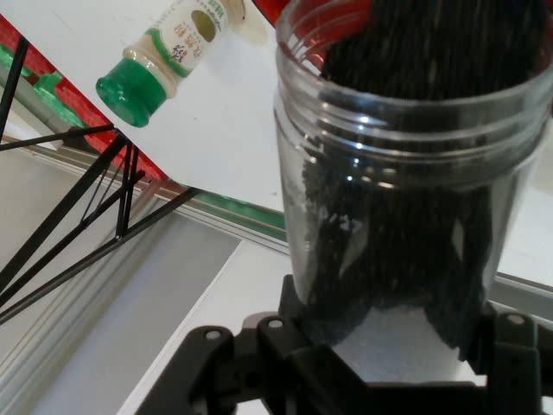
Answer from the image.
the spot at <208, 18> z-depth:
31.8 centimetres.
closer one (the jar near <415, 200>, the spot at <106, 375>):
The jar near <415, 200>.
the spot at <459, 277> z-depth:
13.2 centimetres.
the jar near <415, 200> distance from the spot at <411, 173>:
0.7 centimetres.
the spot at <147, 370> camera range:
88.1 centimetres.
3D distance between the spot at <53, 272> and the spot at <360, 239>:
114.1 centimetres.
